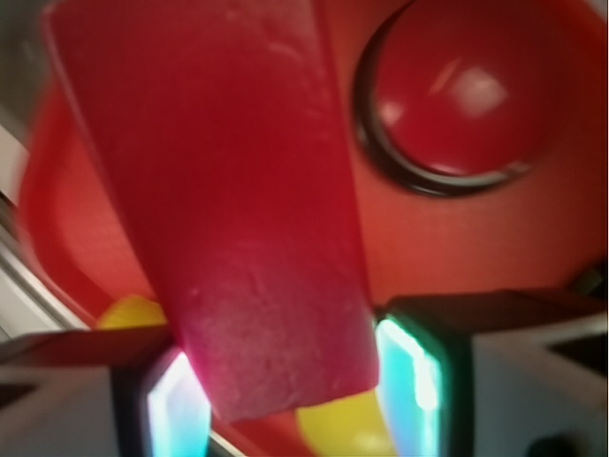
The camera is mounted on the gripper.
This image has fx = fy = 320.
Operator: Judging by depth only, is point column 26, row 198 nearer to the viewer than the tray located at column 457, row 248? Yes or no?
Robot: no
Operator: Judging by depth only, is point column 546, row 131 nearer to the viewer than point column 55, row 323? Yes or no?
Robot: yes
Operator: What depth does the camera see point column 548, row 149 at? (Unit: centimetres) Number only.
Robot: 12.3
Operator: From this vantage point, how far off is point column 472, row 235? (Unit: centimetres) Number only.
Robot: 13.7
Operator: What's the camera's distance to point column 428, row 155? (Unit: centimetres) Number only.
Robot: 13.1
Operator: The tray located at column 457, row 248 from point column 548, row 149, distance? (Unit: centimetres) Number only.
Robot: 5.6
